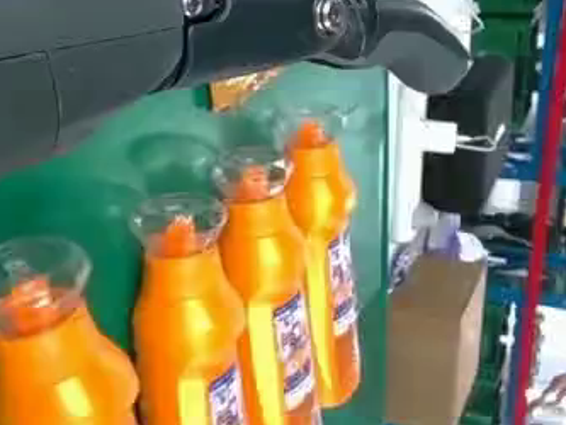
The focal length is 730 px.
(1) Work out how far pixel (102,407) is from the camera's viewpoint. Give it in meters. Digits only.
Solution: 0.375
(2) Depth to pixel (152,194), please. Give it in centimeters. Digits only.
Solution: 50.3
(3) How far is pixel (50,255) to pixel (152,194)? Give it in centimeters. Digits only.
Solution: 14.0
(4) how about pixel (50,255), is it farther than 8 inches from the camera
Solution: yes
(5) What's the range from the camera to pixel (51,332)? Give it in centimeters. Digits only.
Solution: 35.7
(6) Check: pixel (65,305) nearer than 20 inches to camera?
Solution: yes
